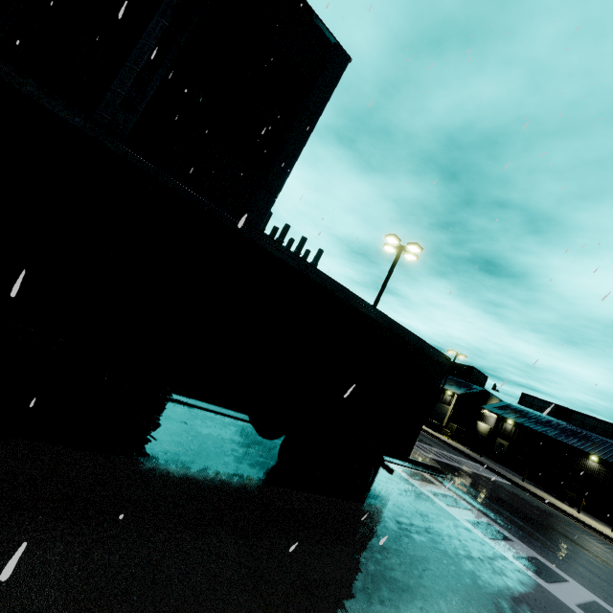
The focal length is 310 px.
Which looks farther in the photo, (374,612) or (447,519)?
(447,519)

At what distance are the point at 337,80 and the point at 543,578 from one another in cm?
1881

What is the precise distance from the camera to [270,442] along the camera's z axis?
26.2 feet

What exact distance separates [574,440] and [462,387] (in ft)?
40.5

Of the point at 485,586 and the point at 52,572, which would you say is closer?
the point at 52,572

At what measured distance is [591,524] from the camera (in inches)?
859

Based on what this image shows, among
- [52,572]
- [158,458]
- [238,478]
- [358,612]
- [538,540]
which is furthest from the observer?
[538,540]

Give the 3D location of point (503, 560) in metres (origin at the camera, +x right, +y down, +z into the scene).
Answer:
(4.98, 6.44, 7.76)

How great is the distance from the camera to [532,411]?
4322cm

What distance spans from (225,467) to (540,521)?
710 inches

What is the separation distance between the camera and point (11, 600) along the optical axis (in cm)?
228

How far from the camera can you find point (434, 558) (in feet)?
20.0

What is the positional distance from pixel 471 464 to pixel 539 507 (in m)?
5.32

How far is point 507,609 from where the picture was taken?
5551 millimetres

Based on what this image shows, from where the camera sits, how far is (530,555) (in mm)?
9258

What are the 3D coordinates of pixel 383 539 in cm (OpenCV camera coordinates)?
(62, 187, 246)

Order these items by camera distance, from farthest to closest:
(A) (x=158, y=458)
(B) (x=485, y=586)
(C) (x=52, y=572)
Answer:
1. (B) (x=485, y=586)
2. (A) (x=158, y=458)
3. (C) (x=52, y=572)

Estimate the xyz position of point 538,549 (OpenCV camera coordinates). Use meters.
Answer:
(7.81, 8.16, 10.30)

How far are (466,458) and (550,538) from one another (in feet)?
52.2

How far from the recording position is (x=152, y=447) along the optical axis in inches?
201

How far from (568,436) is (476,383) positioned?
11029mm

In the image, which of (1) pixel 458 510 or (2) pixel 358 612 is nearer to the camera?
(2) pixel 358 612

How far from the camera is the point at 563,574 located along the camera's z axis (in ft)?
29.6
